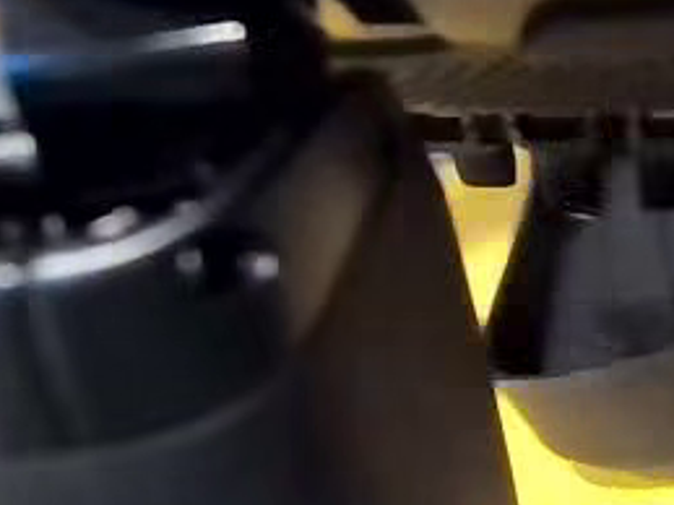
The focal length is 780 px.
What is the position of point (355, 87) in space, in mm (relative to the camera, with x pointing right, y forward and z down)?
(2, 66, -13)

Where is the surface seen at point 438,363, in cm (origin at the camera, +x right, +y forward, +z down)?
(0.9, 7.0, 1.0)

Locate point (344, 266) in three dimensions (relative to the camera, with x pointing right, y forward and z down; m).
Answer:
(0.001, 0.061, 0.001)

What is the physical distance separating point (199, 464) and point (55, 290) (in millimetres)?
14

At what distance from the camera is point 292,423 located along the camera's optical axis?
0.182ft

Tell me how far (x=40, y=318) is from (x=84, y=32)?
0.88 inches

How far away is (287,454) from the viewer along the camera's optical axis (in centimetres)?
5.5

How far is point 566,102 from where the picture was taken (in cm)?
7.8

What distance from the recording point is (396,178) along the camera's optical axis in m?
0.07

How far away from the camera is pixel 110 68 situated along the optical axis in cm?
6.1

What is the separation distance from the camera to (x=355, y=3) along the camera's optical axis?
0.205 feet

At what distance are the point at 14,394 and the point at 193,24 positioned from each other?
2.7 centimetres

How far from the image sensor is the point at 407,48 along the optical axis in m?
0.07

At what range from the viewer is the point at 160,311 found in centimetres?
5.2

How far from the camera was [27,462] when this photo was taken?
5.4 centimetres
